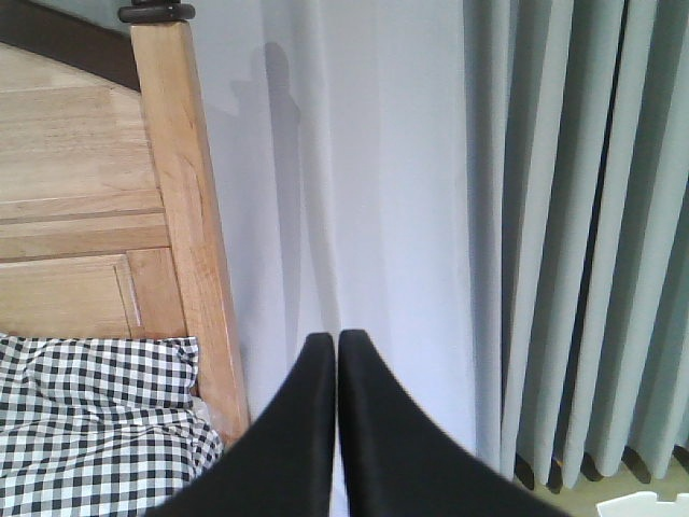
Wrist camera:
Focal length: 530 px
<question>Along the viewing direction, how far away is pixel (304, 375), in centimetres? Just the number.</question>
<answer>9.6</answer>
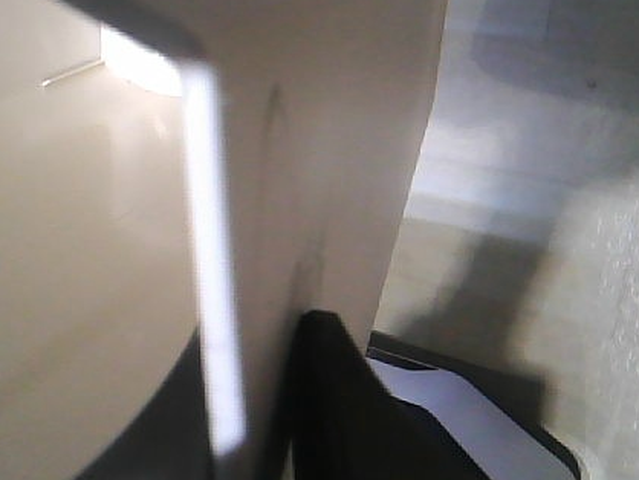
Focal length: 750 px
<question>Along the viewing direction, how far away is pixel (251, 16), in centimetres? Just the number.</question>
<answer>9.2</answer>
